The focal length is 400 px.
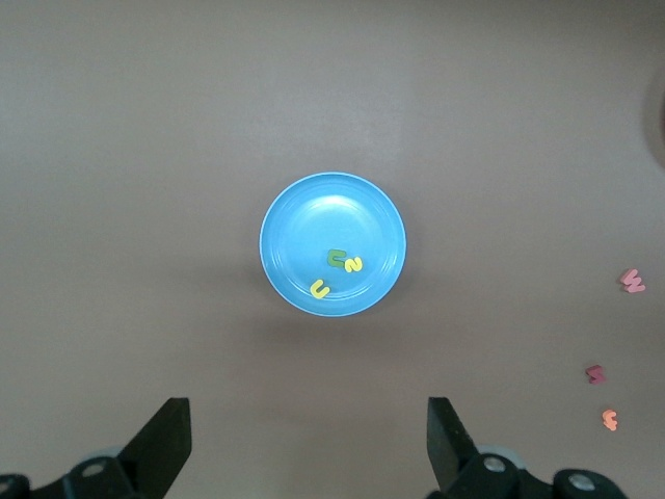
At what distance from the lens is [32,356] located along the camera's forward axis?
59.4cm

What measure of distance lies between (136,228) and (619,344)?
726mm

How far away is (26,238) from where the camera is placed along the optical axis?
56.7 centimetres

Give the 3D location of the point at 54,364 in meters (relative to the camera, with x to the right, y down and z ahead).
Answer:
(-0.420, 0.165, 0.596)

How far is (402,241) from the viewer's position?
1.786ft

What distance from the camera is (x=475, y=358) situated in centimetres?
59.8

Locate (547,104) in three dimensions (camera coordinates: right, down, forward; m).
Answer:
(0.287, -0.203, 0.542)

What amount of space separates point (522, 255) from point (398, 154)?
22.8 cm

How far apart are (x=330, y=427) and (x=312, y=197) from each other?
1.150 feet

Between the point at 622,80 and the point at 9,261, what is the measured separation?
88.8 centimetres

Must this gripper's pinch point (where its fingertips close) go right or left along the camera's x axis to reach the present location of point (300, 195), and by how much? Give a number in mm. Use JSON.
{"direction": "left", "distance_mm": 37}

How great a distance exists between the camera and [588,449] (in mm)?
624

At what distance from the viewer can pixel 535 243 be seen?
57.1cm

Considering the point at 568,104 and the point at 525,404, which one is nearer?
the point at 568,104

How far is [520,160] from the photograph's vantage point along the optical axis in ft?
1.814

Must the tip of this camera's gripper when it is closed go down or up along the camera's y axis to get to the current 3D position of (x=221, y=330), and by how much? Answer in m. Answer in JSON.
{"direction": "down", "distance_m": 0.049}

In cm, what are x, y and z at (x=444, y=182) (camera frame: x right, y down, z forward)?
(15.0, -9.9, 55.7)

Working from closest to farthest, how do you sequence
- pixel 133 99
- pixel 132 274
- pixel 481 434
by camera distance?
pixel 133 99
pixel 132 274
pixel 481 434

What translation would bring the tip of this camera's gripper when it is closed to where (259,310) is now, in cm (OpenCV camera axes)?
(-10.1, 1.9, 42.0)

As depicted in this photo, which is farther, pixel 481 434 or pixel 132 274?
pixel 481 434

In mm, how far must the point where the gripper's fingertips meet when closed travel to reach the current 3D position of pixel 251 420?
501

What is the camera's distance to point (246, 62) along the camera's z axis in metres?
0.532

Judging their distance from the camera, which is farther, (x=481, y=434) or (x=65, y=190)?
(x=481, y=434)

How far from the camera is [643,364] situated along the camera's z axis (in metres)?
0.601

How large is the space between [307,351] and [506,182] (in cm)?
37.3

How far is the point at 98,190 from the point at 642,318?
806 mm

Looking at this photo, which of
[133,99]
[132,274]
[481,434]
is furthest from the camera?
[481,434]
